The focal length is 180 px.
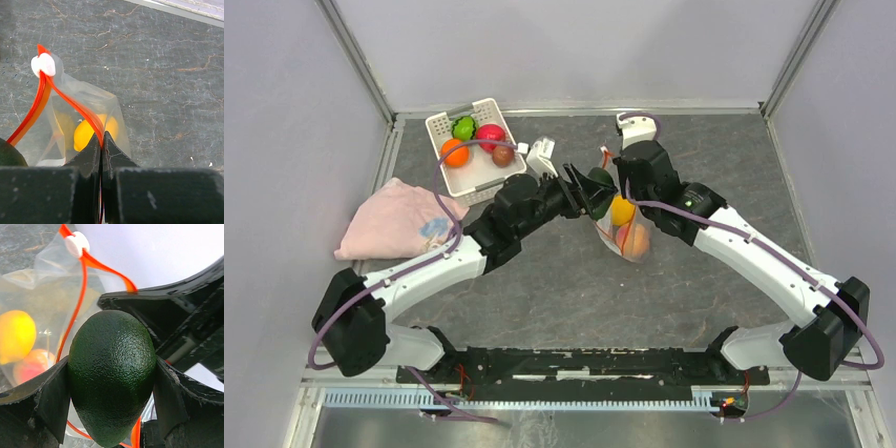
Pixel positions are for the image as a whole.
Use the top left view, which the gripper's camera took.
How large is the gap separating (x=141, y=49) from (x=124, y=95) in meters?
0.136

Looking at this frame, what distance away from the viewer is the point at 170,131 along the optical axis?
42.7 cm

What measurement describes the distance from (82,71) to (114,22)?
6.43 inches

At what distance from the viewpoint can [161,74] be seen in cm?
45.8

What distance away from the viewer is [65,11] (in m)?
0.458

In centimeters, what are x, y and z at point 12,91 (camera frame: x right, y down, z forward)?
(-22.0, -4.6, 39.1)

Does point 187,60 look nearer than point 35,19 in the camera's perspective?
No

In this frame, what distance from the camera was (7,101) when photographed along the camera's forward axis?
384 mm

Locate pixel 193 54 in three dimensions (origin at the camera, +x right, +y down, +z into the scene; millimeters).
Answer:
(215, -151, 487)

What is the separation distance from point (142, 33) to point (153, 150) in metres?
0.299

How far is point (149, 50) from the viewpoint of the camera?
1.538 ft

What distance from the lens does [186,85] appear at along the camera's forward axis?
18.16 inches

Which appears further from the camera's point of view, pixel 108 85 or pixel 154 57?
pixel 154 57

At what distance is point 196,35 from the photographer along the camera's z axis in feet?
1.649

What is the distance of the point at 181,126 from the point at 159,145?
0.072 m

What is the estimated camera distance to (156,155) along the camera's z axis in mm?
409

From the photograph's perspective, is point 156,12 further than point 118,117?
Yes
